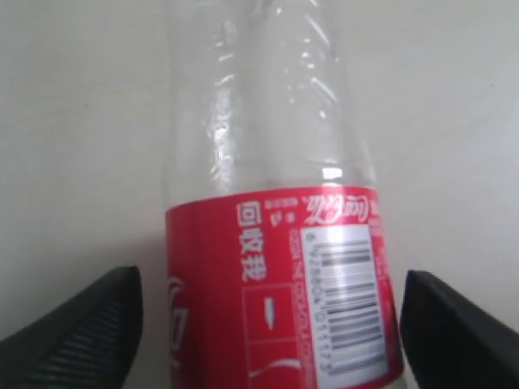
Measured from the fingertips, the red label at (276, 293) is 2.8 centimeters away.
